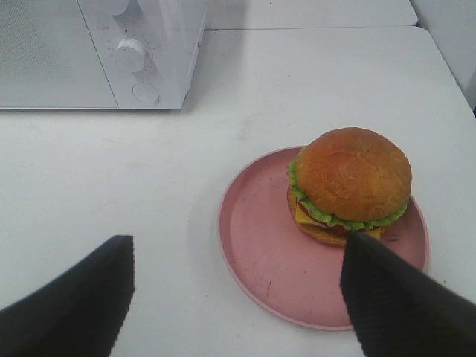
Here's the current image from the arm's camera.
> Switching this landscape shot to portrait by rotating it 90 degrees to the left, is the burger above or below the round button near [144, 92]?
above
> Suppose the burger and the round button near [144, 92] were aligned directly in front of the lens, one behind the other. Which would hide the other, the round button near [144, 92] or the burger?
the burger
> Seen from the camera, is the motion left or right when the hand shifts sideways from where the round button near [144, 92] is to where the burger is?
right
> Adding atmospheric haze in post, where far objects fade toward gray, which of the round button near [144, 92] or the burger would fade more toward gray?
the round button
